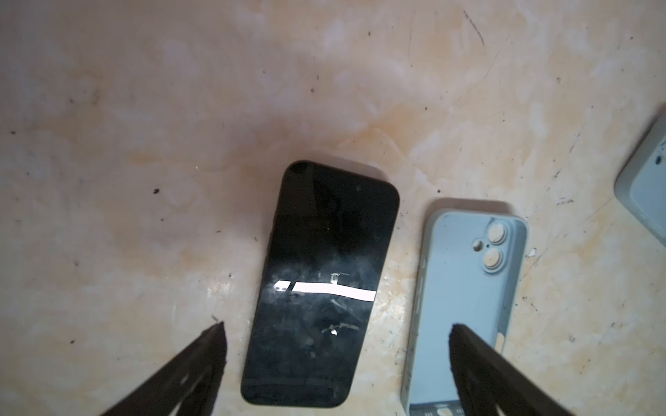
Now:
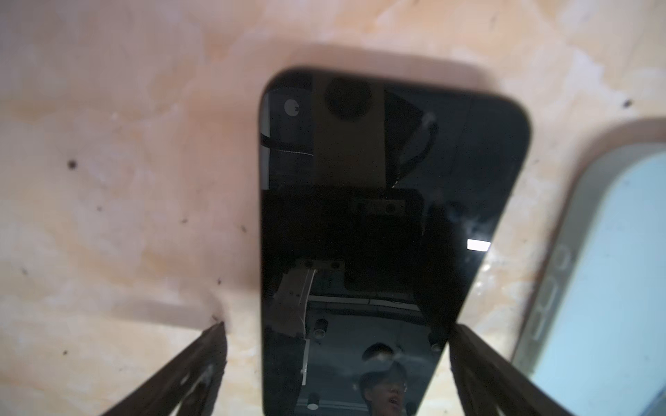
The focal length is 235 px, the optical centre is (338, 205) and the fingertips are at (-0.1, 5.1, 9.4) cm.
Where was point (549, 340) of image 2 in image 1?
[421, 312]
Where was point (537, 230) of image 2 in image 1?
[412, 248]
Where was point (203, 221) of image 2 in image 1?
[230, 232]
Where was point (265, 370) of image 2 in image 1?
[248, 353]
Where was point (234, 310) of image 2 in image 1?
[234, 297]
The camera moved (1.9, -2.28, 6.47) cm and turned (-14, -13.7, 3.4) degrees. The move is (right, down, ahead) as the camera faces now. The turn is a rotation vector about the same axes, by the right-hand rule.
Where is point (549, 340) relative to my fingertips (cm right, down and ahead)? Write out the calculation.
In image 1: (421, 312)
Lens distortion: small
Corrected for the turn = (421, 312) rotated by (14, 13.7, -3.4) degrees = (487, 250)
Shift in y = 250 - 340 = -90 px
Pixels from centre = 250 - 205 = 45 px
Depth = (focal length · move down - pixels from centre · move ahead) / shift = (235 · (-2.28) - 45 · 6.47) / (-90) = (-535.8 - 291.15) / (-90) = -826.95 / (-90) = 9.2 cm
Right of the camera ≈ 8.3 cm
Down from the camera ≈ 4.9 cm
Offset = (right, down, depth) - fingertips = (8.3, 4.9, 9.2) - (-0.1, 5.1, 9.4) = (8.4, -0.2, -0.2) cm
Between the fingers? no
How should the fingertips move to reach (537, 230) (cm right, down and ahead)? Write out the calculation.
In image 1: (412, 248)
Lens distortion: small
Corrected for the turn = (412, 248) rotated by (14, 13.7, -3.4) degrees = (480, 185)
Shift in x = 480 - 537 = -57 px
Pixels from centre = 480 - 338 = 142 px
Depth = (focal length · move right - pixels from centre · move ahead) / shift = (235 · 1.9 - 142 · 6.47) / (-57) = (446.5 - 918.74) / (-57) = -472.24 / (-57) = 8.3 cm
Right of the camera = (x - centre x) · depth / focal length = (537 - 338) · 8.3 / 235 = 7.0 cm
Down from the camera = (y - centre y) · depth / focal length = (230 - 205) · 8.3 / 235 = 0.9 cm
Offset = (right, down, depth) - fingertips = (7.0, 0.9, 8.3) - (-0.1, 5.1, 9.4) = (7.1, -4.2, -1.1) cm
Between the fingers? no
